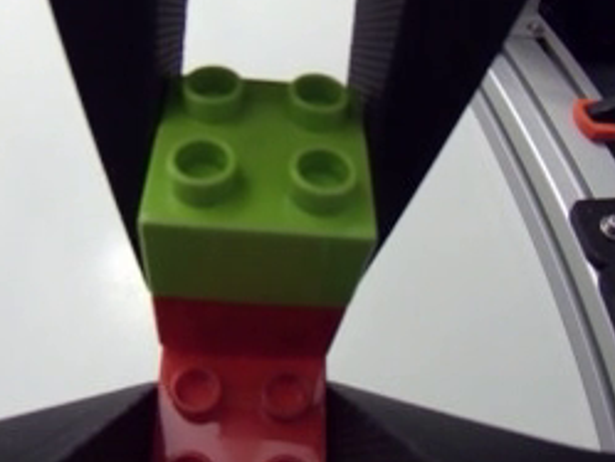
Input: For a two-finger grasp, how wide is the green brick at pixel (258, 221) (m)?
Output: About 0.030 m.
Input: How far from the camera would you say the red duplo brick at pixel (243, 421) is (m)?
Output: About 0.099 m.
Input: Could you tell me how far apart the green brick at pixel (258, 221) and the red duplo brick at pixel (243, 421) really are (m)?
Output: About 0.045 m.
